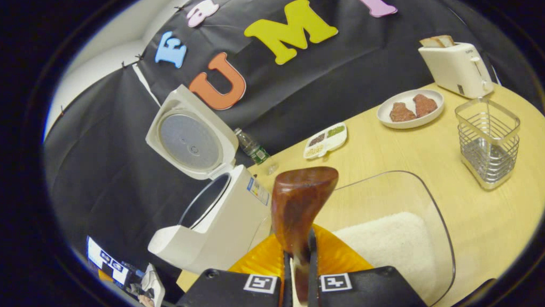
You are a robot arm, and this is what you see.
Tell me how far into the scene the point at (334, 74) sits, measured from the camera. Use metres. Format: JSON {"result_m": 0.659}
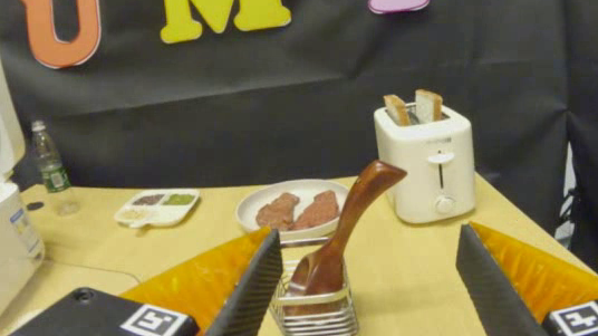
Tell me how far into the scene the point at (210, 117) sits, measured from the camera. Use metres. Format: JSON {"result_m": 0.922}
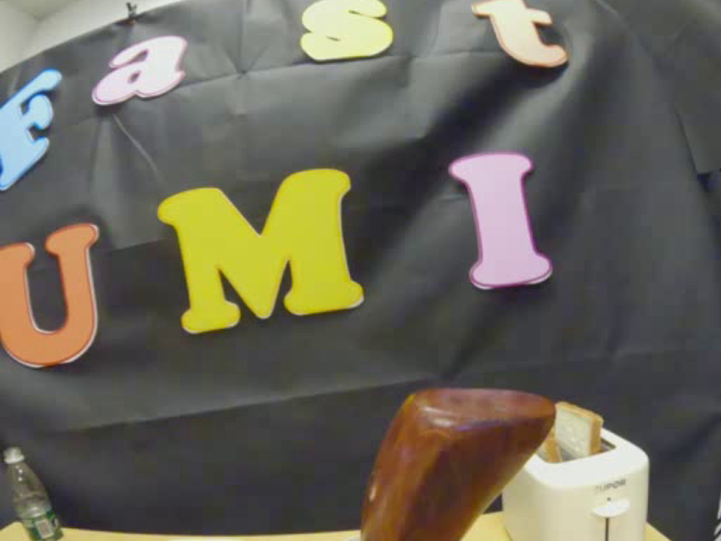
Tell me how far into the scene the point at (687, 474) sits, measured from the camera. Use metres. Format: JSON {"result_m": 0.685}
